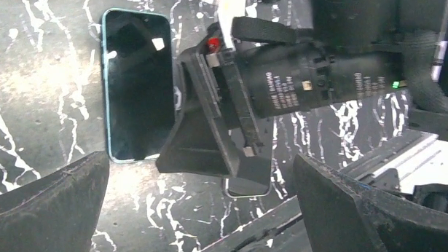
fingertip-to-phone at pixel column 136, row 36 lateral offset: 67 mm to the left
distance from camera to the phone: 315 mm
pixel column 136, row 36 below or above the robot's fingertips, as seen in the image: above
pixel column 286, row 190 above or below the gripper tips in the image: below
